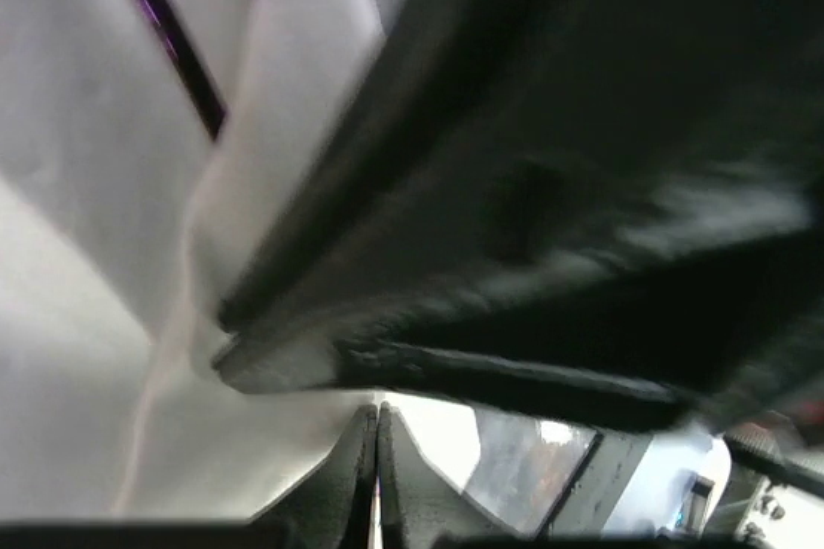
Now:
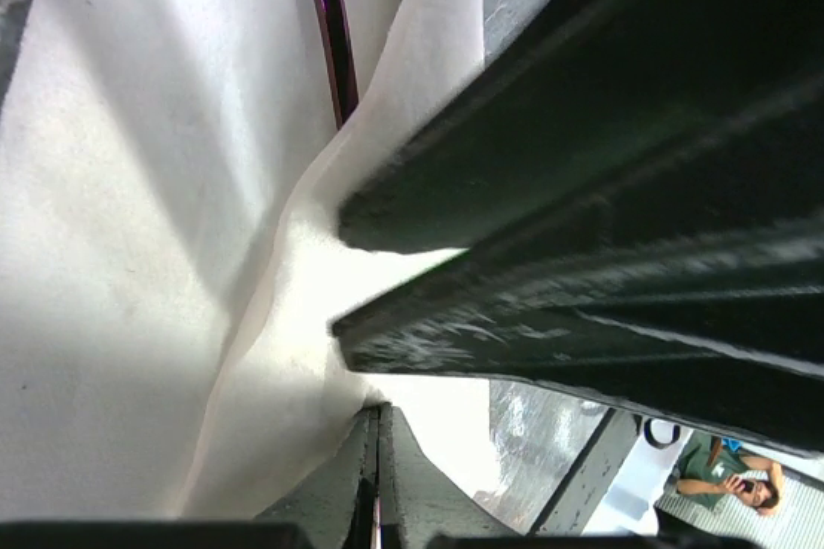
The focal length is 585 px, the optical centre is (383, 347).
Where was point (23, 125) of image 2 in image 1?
out of view
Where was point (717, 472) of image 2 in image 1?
hidden
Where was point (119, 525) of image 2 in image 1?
on the gripper
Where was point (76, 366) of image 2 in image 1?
out of view
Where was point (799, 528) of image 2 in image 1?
out of view
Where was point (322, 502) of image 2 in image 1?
on the gripper
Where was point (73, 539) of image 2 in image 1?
on the gripper
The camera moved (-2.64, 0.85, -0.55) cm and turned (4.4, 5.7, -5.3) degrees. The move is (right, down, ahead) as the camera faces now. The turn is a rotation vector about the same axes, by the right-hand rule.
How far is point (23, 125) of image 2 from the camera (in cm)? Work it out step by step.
Same point in image 1: out of view, so can't triangulate
Depth by eye ≈ 6.9 cm
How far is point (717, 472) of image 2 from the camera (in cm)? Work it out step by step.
Same point in image 1: hidden, so can't triangulate
Depth by eye ≈ 351.4 cm
